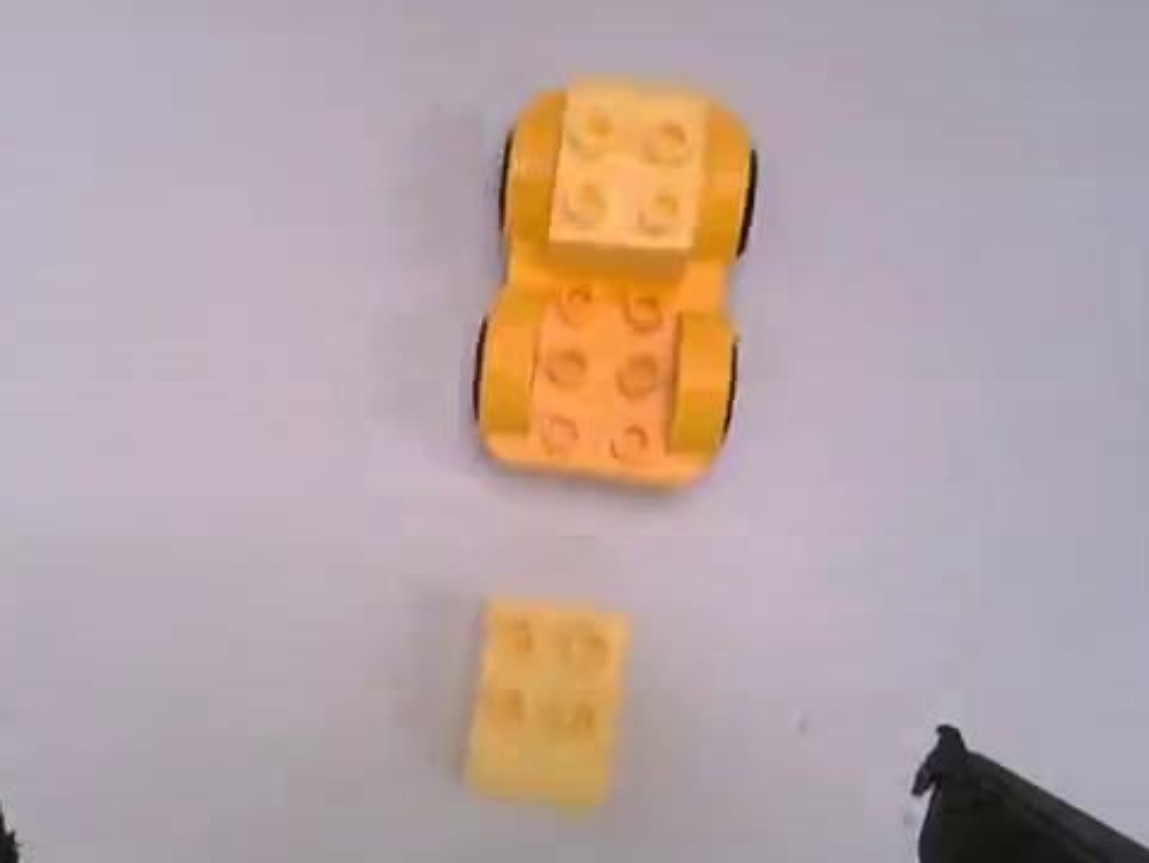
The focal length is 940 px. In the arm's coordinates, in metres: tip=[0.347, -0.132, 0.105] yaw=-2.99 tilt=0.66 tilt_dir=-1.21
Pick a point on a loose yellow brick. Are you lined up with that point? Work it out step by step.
Loose yellow brick: at (543, 705)
Where the gripper would land if lowered vertically: (551, 720)
Error right in the image: about -0.002 m
Error up in the image: about 0.003 m
Image right, in the arm's axes = (cos(yaw), sin(yaw)) = (cos(-2.99), sin(-2.99)) = (-0.989, -0.151)
Image up, in the arm's axes = (-sin(yaw), cos(yaw)) = (0.151, -0.989)
Move = error right * image right + error up * image up = -0.002 * (-0.989, -0.151) + 0.003 * (0.151, -0.989) = (0.002, -0.003) m
Goal = tip + move = (0.347, -0.132) + (0.002, -0.003) = (0.349, -0.135) m
Distance to move = sqrt(0.002^2 + (-0.003)^2) = 0.004 m
Lined up (within 0.02 m)? 0.004 < 0.02, so yes
